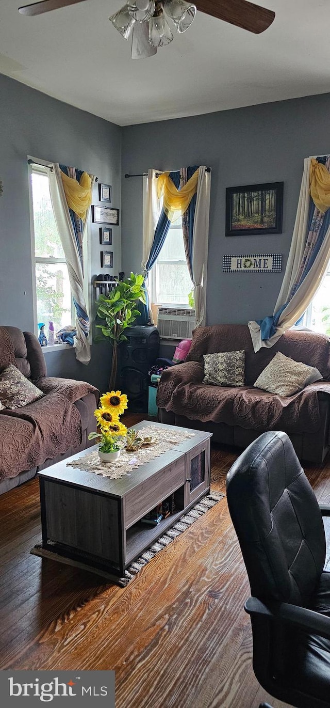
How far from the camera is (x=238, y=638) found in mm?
2029

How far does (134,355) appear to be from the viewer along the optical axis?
17.2 ft

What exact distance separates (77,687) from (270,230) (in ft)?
12.9

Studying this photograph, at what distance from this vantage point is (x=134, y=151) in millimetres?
5336

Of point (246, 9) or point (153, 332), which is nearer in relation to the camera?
point (246, 9)

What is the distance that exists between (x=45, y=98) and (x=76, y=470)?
3.36 m

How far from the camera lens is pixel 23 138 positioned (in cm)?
419

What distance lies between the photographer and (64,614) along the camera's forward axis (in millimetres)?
2158

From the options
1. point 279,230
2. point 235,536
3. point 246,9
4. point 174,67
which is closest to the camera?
point 246,9

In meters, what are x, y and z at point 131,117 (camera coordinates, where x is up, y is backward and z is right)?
(2.38, -5.07, -0.34)

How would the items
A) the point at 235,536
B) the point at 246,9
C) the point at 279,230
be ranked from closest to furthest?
the point at 246,9 → the point at 235,536 → the point at 279,230

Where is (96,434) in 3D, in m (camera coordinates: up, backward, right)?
(-0.44, -2.76, -0.38)

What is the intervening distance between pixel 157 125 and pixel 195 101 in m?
0.69

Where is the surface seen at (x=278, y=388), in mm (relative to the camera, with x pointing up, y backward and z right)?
(-279, -4055, 915)

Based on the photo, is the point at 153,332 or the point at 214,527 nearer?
the point at 214,527

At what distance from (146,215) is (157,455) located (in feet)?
10.2

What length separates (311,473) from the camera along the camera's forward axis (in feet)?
12.1

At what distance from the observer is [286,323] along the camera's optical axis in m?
4.49

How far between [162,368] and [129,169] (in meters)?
2.19

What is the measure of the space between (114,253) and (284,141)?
6.80 ft

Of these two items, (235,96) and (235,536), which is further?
(235,96)

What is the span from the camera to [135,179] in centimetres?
538

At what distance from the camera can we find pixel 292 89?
13.8ft
